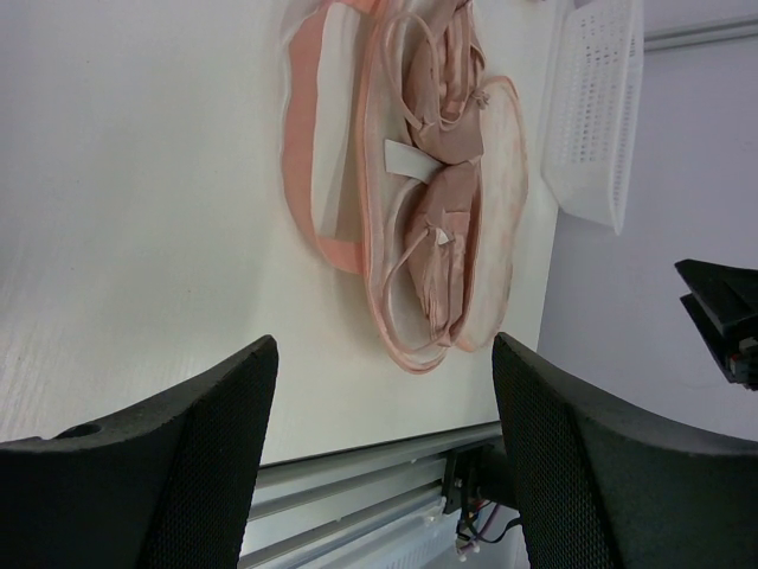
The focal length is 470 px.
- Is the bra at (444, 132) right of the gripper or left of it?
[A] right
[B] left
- A
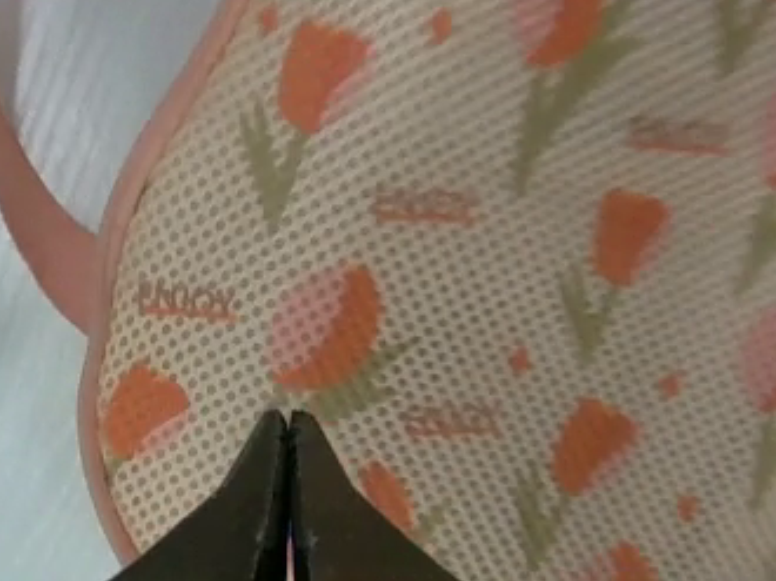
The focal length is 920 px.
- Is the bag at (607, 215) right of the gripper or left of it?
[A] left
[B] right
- B
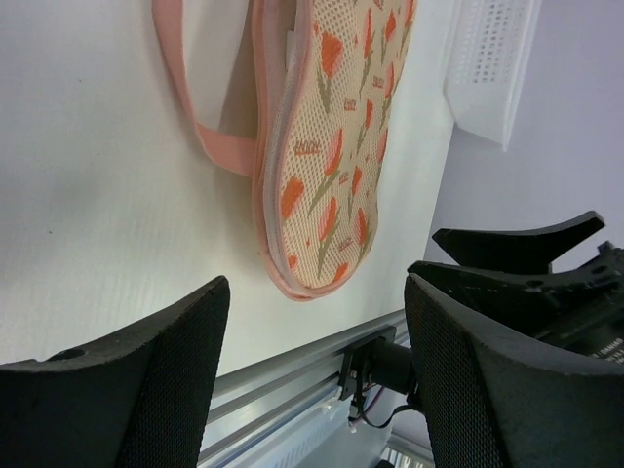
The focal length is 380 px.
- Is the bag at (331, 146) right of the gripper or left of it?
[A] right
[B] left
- A
